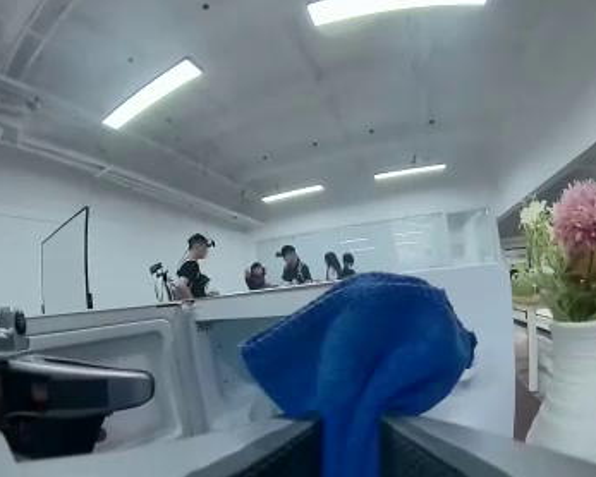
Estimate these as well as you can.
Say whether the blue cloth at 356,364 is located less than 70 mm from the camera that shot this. nope
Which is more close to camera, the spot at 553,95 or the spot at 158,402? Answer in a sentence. Of the spot at 553,95 and the spot at 158,402, nearest the camera position is the spot at 158,402.
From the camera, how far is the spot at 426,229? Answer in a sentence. The depth of the spot at 426,229 is 4835 mm.
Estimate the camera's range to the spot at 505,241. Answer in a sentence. Seen from the camera, the spot at 505,241 lies at a depth of 4342 mm.
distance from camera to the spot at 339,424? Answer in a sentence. The range from the camera to the spot at 339,424 is 86 mm.
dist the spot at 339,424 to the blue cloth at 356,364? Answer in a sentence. The spot at 339,424 and the blue cloth at 356,364 sit about 26 mm from each other.
